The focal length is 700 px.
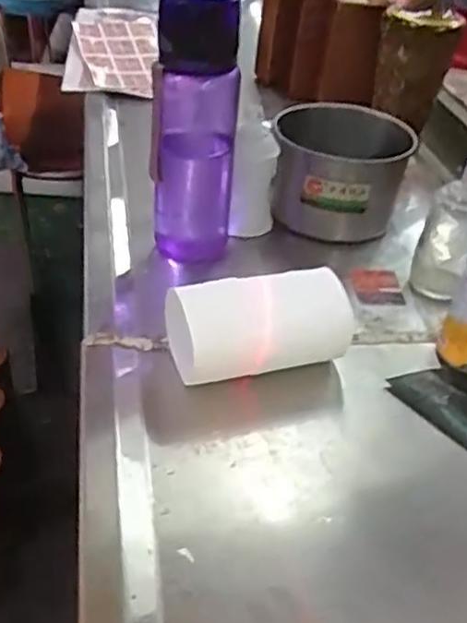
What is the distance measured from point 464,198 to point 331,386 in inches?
8.18

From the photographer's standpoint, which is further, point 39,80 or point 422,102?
point 39,80

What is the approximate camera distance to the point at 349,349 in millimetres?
572

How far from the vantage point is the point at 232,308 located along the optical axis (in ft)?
1.718

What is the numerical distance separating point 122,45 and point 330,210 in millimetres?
544

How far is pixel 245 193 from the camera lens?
0.702 m

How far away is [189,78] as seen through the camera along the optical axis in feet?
1.855

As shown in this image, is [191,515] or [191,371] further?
[191,371]

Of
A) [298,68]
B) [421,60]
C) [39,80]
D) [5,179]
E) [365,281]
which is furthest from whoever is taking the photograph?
[5,179]

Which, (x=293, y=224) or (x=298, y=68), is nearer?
(x=293, y=224)

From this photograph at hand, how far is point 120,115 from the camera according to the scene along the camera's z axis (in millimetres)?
1004

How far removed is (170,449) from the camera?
0.478 meters

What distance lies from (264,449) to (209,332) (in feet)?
0.319

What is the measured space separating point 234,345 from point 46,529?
27.12 inches

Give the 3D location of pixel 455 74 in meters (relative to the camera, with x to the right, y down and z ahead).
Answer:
(0.321, -0.343, 1.047)

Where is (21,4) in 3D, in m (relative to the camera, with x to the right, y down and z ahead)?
(-0.737, -1.066, 2.453)

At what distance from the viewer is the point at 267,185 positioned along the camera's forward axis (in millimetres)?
699

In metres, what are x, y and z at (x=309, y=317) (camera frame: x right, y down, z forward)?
(0.057, 0.005, 0.531)

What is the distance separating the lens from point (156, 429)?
493mm

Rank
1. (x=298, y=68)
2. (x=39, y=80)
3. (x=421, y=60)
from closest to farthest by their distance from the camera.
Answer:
(x=421, y=60), (x=298, y=68), (x=39, y=80)

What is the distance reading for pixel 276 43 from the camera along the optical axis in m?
1.078

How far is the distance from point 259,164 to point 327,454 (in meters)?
0.312

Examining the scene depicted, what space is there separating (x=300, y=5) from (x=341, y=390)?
660mm
